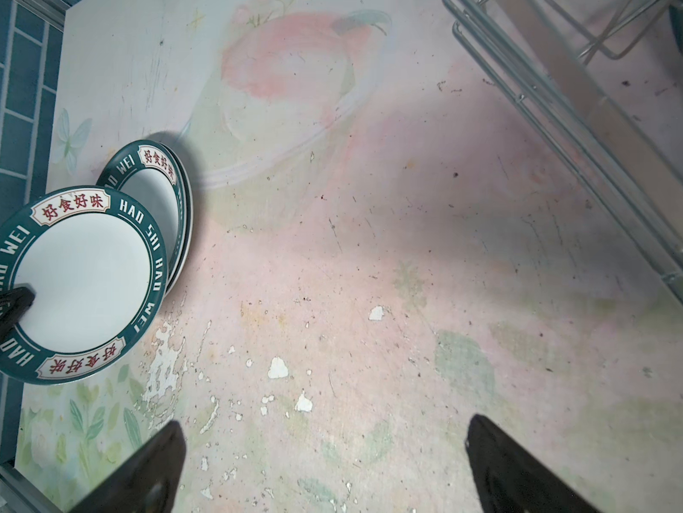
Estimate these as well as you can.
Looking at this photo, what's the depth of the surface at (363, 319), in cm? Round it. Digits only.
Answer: 22
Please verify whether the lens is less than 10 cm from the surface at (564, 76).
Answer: nope
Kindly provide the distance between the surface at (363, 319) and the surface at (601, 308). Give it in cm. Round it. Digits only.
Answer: 14
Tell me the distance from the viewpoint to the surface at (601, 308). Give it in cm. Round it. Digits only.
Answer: 17
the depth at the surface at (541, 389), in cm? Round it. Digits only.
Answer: 18
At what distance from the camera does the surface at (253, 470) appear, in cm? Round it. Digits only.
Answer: 24
